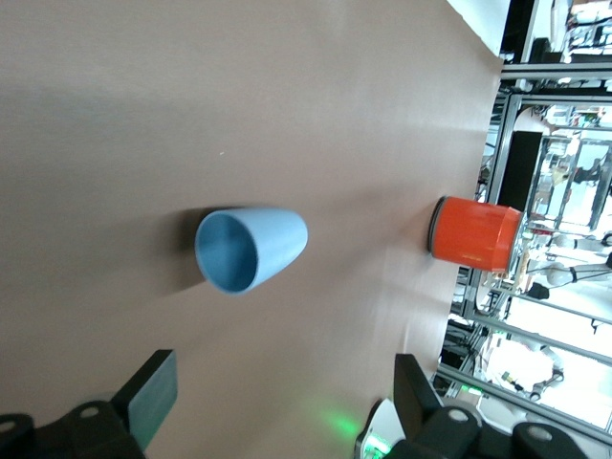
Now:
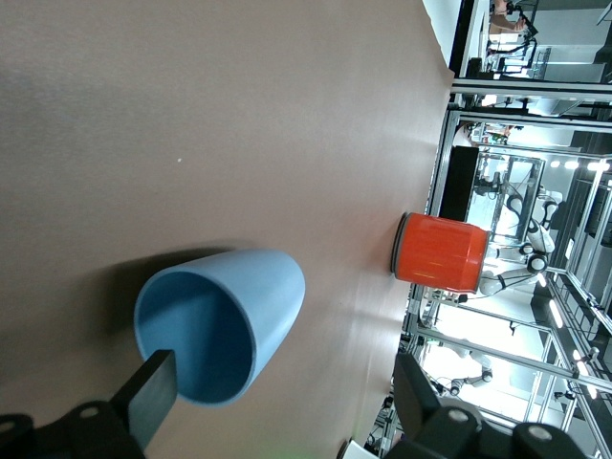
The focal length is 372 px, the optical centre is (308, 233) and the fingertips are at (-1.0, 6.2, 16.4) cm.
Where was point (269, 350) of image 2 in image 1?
[269, 270]
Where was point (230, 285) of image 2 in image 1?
[251, 226]
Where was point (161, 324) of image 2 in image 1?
[212, 245]
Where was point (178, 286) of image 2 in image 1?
[223, 223]
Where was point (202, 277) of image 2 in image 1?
[236, 219]
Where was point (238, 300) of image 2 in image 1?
[253, 236]
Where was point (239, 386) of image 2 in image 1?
[248, 283]
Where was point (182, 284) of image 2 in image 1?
[225, 222]
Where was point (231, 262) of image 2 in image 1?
[254, 212]
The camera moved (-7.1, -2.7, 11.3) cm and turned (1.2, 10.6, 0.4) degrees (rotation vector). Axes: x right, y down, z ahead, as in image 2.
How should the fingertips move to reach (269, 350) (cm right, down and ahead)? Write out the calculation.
In image 1: (269, 270)
Lens distortion: small
Without the rotation = (269, 270) rotated by (-1.2, -10.6, -0.4) degrees = (197, 280)
Shift in x = 197 - 269 = -72 px
Pixels from centre = 197 - 308 = -111 px
Depth = (focal length × move right - pixels from centre × move ahead) / shift = (372 × (-7.1) - (-111) × 11.3) / (-72) = (-2641.2 - (-1254.3)) / (-72) = -1386.9 / (-72) = 19.3 cm
Right of the camera = (x - centre x) × depth / focal length = (269 - 308) × 19.3 / 372 = -2.0 cm
Down from the camera = (y - centre y) × depth / focal length = (350 - 233) × 19.3 / 372 = 6.1 cm
From the fingertips = (right, down, depth) - fingertips = (-2.0, 6.1, 19.3) - (-1.0, 6.2, 16.4) = (-1.0, -0.1, 2.9) cm
Between the fingers? no
